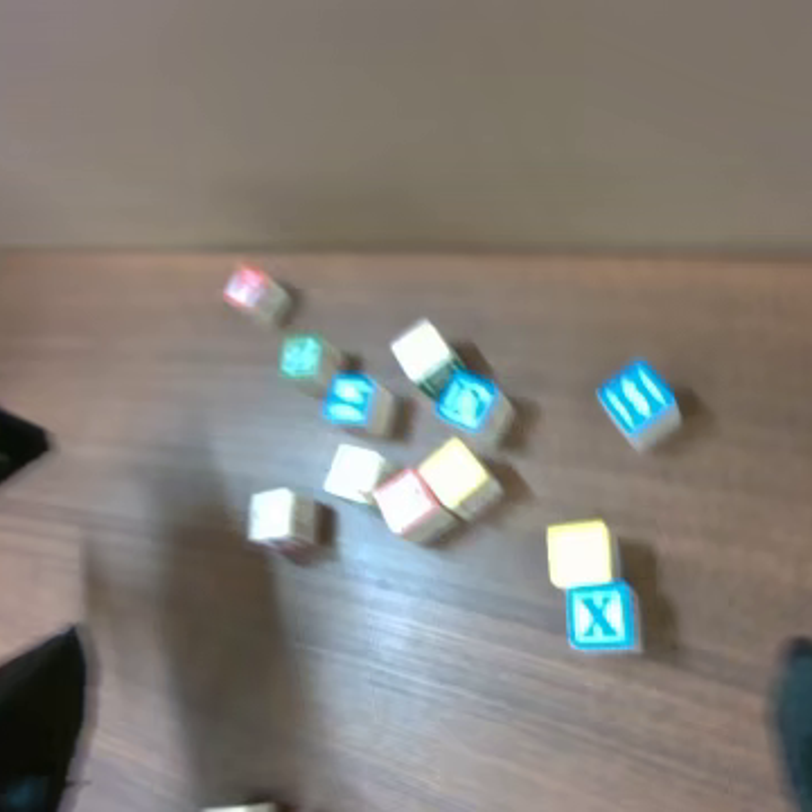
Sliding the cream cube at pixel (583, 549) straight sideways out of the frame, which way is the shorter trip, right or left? right
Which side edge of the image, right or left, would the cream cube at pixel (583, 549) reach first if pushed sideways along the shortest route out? right
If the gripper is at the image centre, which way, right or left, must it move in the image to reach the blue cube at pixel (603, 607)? right
